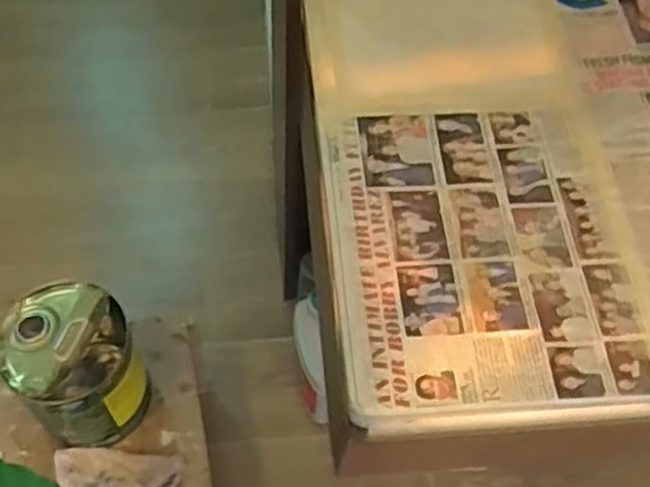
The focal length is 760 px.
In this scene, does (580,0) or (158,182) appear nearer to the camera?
(580,0)

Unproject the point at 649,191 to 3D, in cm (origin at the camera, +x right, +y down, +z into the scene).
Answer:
(30.5, -4.9, 72.4)

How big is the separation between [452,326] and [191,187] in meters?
1.22

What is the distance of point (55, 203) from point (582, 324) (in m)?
1.31

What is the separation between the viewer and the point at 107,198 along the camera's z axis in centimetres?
170.2

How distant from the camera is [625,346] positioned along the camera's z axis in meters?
0.64

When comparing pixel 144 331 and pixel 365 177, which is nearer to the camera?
pixel 365 177

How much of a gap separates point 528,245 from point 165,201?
118.2 centimetres

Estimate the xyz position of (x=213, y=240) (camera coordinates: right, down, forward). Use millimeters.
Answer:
(-255, -8, 1711)

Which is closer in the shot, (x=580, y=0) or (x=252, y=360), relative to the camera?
(x=580, y=0)

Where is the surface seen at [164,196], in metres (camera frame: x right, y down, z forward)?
(-0.373, -0.110, 1.740)

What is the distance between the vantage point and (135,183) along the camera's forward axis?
173.4 centimetres

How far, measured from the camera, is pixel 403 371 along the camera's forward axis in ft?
2.02

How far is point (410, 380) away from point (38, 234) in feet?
4.02

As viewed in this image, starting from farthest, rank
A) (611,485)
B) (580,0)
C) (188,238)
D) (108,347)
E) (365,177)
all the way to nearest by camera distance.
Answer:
(188,238), (611,485), (108,347), (580,0), (365,177)

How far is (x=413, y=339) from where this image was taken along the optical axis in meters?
0.63

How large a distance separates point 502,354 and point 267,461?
0.88 m

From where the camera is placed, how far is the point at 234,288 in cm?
165.0

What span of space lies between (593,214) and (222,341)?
0.95 meters

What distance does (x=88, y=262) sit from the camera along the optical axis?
1.64 m

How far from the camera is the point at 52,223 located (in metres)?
1.65

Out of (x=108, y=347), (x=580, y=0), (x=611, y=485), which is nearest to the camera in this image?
(x=580, y=0)

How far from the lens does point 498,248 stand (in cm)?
68.5
